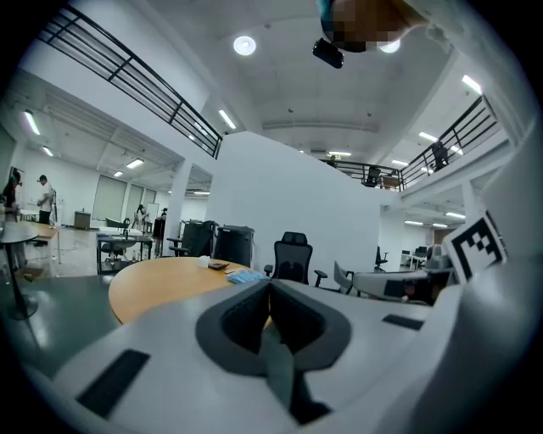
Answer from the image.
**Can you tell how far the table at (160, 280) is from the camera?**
Around 1.7 ft.

